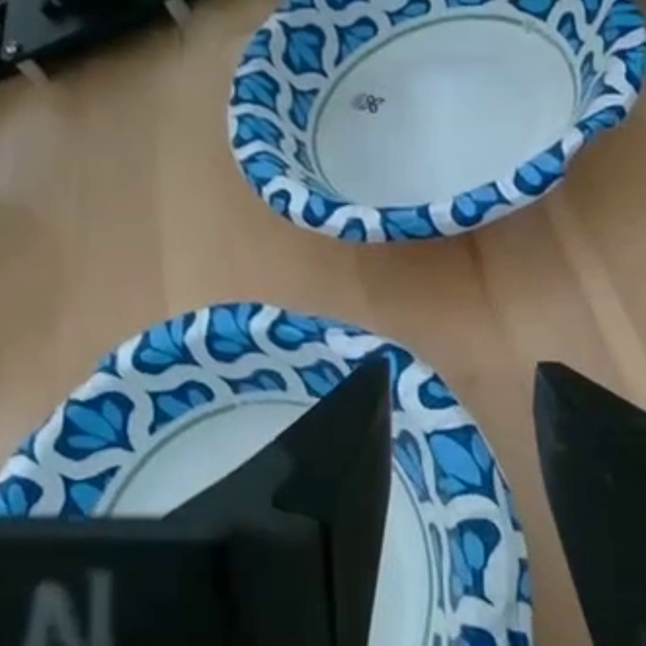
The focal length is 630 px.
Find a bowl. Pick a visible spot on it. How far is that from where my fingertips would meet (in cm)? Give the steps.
Where the fingertips would meet: at (451, 404), depth ≈ 10.9 cm
Bowl: at (442, 65), depth ≈ 33.2 cm
Ahead = object depth - fingertip depth = 33.2 - 10.9 = 22.3 cm
Right of the fingertips ≈ 1.7 cm
Down from the fingertips ≈ -14.1 cm
Total distance = sqrt(ahead^2 + right^2 + down^2) = sqrt(22.3^2 + 1.7^2 + (-14.1)^2) = 26.4 cm
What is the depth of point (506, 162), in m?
0.292
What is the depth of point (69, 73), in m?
0.425
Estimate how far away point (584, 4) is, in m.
0.280
